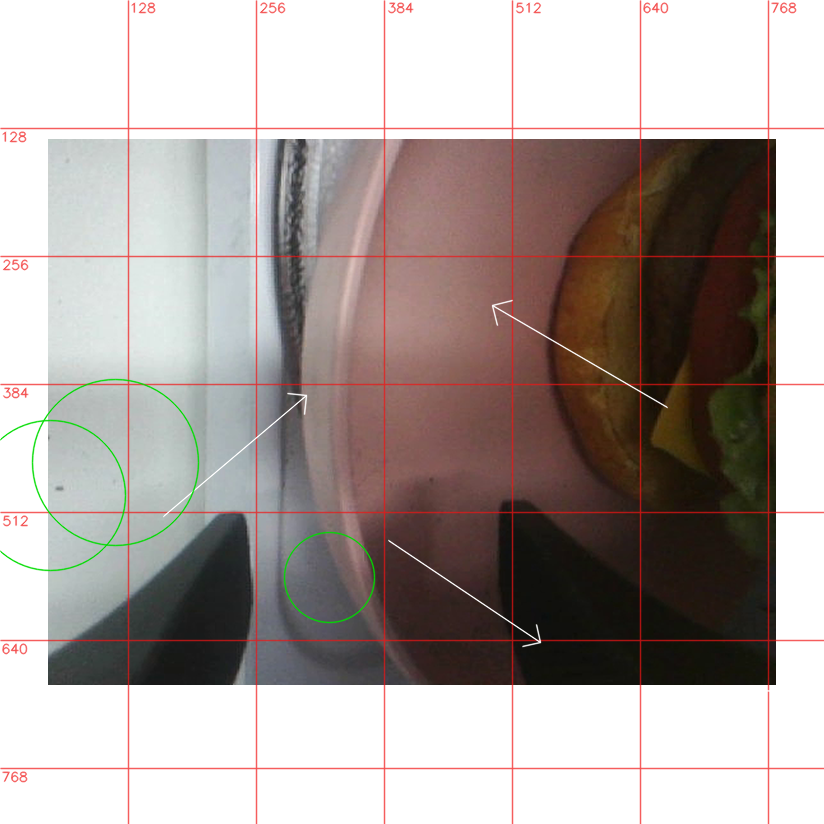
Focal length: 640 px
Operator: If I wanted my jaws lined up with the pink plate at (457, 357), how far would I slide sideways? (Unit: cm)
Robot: 2.4 to the right
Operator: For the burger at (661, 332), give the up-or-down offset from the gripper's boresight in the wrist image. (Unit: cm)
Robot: 2.5 up
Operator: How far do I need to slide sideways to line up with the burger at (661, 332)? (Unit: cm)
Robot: 7.8 to the right
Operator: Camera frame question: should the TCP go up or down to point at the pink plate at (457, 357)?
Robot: up
